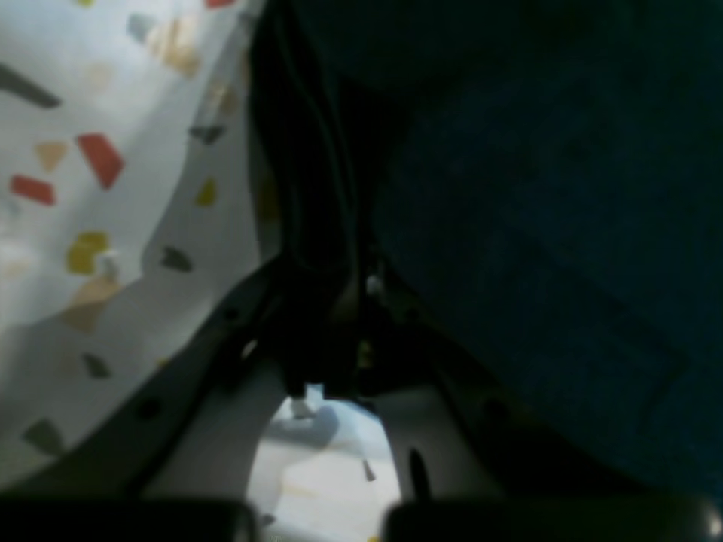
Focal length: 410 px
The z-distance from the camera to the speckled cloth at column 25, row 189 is 9.8 cm.
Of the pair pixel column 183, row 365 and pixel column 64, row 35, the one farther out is pixel column 64, row 35.
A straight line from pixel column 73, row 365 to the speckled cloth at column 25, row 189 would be 4.8 cm long.
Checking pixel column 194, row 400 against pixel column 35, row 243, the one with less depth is pixel column 194, row 400.
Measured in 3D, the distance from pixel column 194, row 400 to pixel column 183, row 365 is 0.9 cm.
